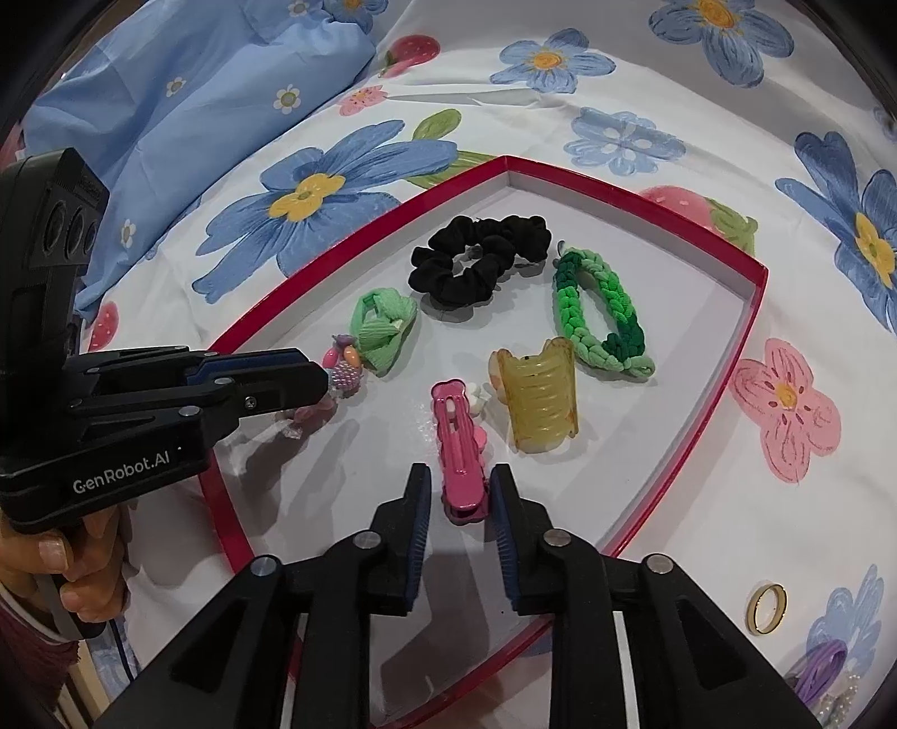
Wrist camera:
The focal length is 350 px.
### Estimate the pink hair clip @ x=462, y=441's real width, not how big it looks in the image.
0.6 inches

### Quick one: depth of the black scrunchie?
7.0 inches

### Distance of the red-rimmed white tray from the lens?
5.6 inches

